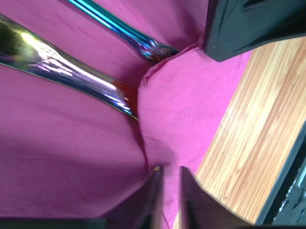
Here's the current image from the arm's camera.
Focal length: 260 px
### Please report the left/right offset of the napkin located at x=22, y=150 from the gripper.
left by 5.7 cm

